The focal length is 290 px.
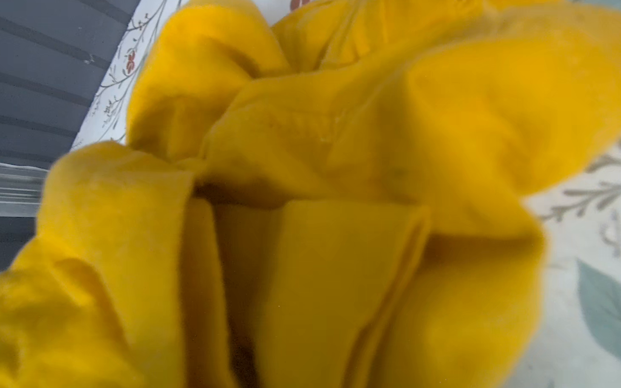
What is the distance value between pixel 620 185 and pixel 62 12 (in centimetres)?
37.3

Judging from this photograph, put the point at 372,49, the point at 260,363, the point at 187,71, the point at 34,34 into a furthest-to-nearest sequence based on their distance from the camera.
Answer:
the point at 34,34, the point at 187,71, the point at 372,49, the point at 260,363

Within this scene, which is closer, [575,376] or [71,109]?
[575,376]

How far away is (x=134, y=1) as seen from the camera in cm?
26.7

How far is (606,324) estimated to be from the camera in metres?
0.066

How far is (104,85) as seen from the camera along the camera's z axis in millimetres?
257

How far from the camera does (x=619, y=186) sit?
67 mm

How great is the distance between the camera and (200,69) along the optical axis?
0.098m

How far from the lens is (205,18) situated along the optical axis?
0.097 m

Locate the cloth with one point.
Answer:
(332,213)

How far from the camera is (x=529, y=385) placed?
0.072 meters

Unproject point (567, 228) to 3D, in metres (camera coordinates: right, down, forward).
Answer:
(0.062, 0.008, 0.071)

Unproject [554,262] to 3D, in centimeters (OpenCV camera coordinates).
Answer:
(6.0, 1.6, 7.2)

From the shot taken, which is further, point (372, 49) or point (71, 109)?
point (71, 109)

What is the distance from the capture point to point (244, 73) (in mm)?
98

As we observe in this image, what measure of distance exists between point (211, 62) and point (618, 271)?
0.122 meters

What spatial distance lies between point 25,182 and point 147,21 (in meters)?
0.312
